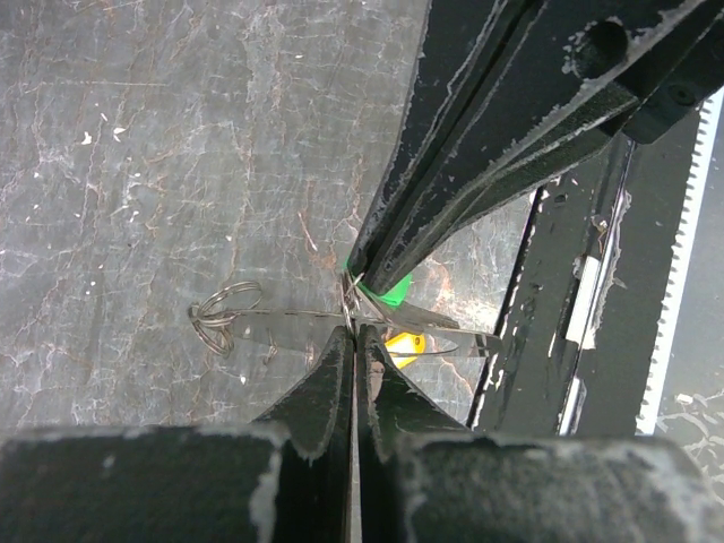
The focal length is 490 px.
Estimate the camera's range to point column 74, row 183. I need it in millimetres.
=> Approximately 373mm
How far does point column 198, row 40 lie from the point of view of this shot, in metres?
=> Approximately 0.410m
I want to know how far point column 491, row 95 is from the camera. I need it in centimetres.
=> Approximately 9.0cm
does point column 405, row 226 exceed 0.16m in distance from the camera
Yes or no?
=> No
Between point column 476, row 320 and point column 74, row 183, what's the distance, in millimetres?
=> Approximately 325mm
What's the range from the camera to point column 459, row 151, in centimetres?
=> Approximately 9.9cm
